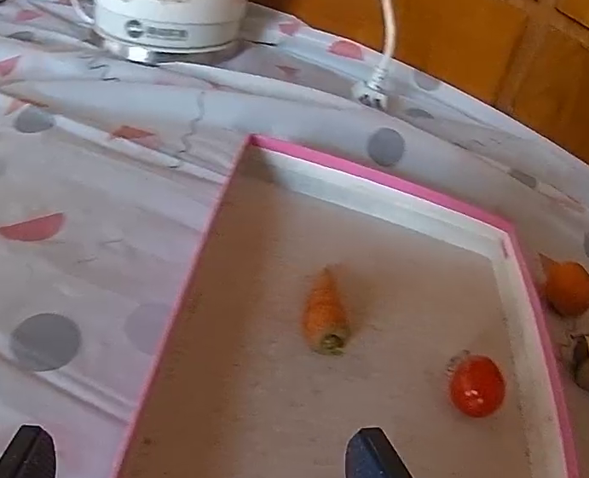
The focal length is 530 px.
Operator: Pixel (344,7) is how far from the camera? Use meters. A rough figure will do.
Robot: 0.54 m.
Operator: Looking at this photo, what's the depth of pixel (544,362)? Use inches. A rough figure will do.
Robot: 10 in.
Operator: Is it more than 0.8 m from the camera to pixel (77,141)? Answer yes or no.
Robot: No.
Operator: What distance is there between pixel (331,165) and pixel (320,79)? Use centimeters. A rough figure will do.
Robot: 21 cm.
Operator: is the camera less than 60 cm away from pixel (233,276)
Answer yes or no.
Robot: Yes.
